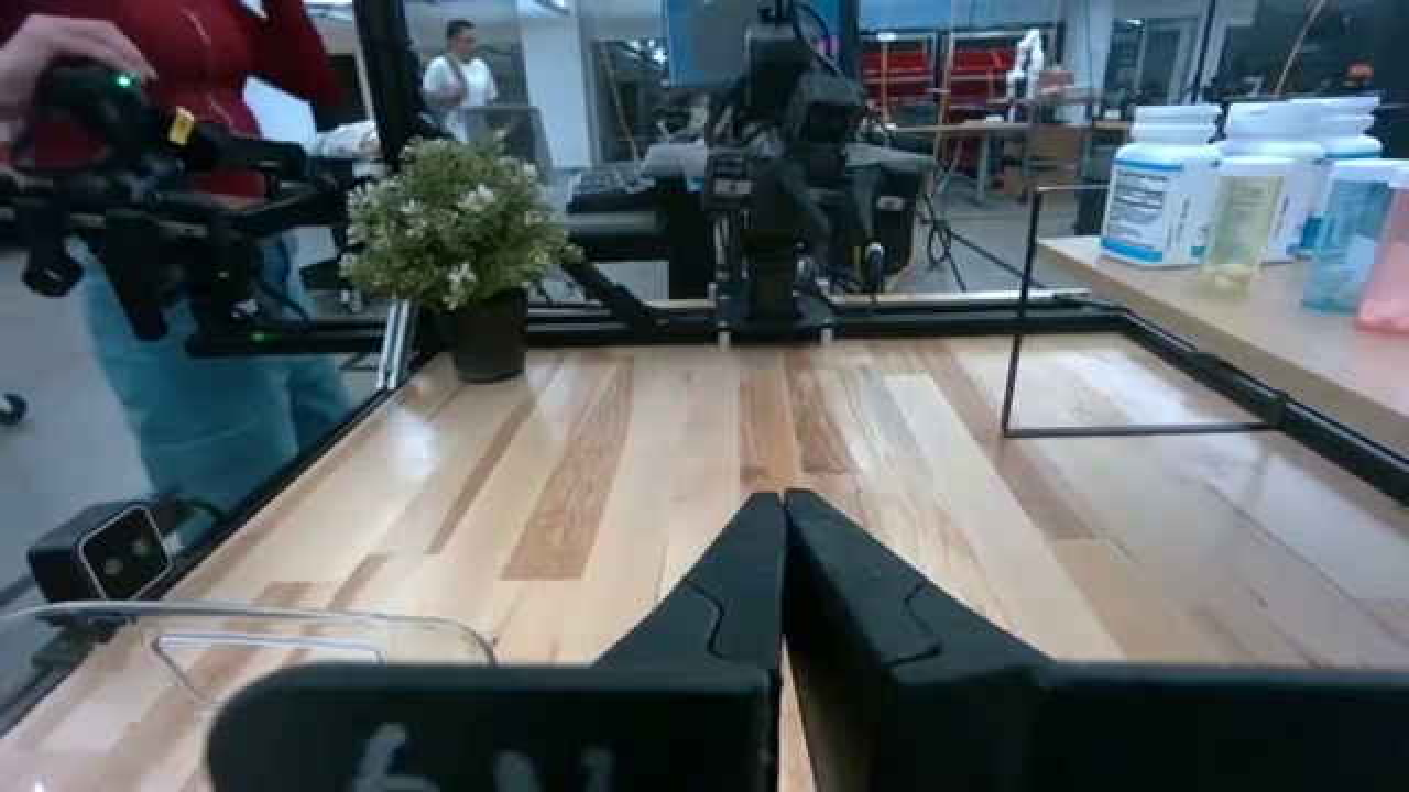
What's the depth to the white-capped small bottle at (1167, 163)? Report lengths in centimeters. Looks like 37.4 centimeters.
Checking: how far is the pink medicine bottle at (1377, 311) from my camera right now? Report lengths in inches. Approximately 11.3 inches.
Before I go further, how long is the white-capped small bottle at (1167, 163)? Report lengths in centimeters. 8.2 centimeters.
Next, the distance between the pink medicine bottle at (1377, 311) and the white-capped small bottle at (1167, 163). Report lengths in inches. approx 5.0 inches
